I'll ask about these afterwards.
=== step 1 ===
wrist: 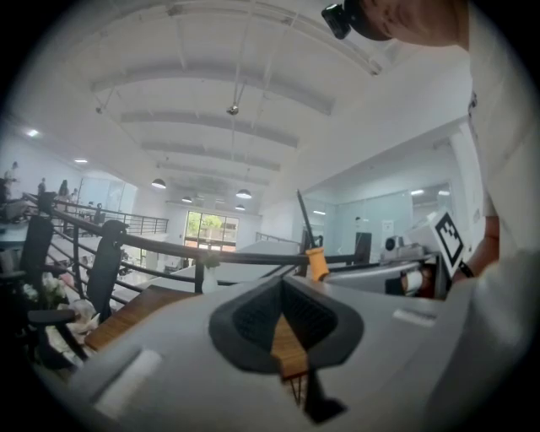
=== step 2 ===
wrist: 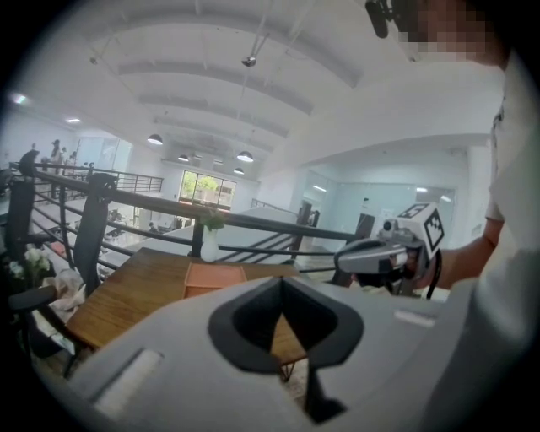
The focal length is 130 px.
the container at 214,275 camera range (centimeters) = 49
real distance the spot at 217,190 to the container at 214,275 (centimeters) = 668
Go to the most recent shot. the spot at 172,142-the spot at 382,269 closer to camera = spot at 382,269
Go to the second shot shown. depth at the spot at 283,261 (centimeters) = 272
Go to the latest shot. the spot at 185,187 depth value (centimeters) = 605
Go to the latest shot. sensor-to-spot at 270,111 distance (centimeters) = 330
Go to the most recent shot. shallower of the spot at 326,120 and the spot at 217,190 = spot at 326,120
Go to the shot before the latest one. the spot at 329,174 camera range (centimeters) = 205
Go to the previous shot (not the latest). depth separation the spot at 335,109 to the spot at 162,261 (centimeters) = 388
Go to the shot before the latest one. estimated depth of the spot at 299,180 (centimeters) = 317
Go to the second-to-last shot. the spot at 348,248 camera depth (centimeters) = 368
